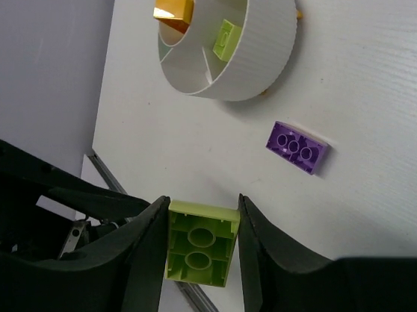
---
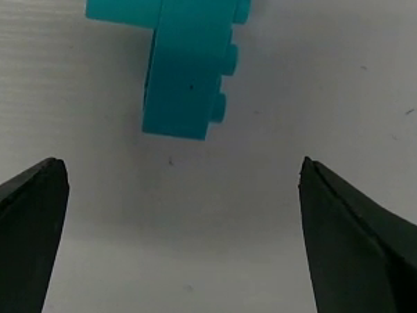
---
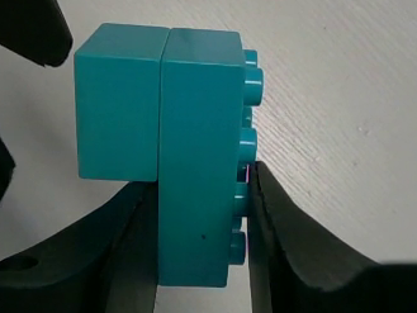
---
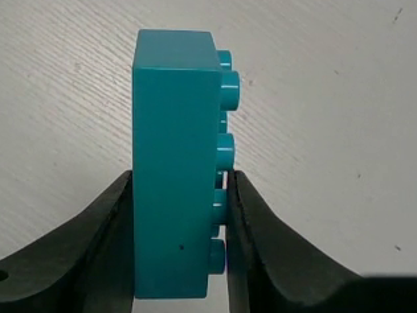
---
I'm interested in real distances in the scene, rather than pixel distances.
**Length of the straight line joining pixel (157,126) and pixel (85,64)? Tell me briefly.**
About 0.216 meters apart.

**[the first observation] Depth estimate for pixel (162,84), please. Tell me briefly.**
It's roughly 0.533 meters from the lens.

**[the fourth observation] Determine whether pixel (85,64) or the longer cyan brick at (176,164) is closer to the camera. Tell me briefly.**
The longer cyan brick at (176,164) is closest.

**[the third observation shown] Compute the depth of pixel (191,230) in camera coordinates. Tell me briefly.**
It's about 0.129 meters away.

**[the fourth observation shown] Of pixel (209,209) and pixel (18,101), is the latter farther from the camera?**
Yes.

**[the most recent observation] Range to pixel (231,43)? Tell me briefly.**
I'd say 0.330 meters.

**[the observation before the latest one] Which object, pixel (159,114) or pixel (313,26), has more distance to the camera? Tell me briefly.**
I'd go with pixel (313,26).

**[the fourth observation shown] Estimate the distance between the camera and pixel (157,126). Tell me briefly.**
Approximately 0.114 meters.

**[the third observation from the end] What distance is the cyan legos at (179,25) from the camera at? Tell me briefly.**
Around 0.141 meters.

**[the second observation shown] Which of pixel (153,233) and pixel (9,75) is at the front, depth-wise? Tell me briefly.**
Looks like pixel (9,75).

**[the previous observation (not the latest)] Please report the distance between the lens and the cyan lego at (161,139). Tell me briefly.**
0.118 meters from the camera.

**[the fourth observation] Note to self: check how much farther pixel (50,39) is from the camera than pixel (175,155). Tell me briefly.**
About 0.194 meters further away.

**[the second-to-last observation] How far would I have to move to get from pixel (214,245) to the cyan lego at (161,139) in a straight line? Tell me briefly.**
approx 0.033 meters

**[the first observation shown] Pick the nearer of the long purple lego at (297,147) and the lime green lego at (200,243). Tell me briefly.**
The lime green lego is closer to the camera.

